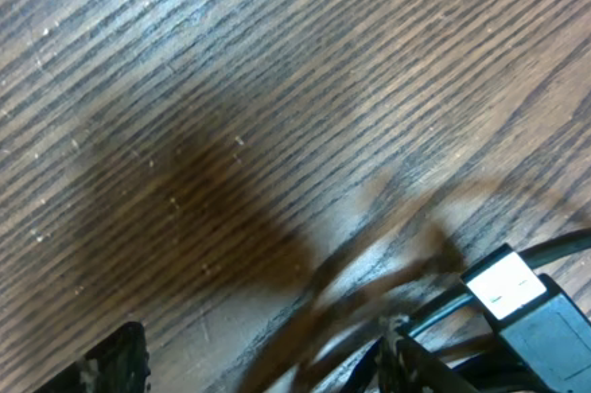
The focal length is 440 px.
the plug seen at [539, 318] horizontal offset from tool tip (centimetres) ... 6 right
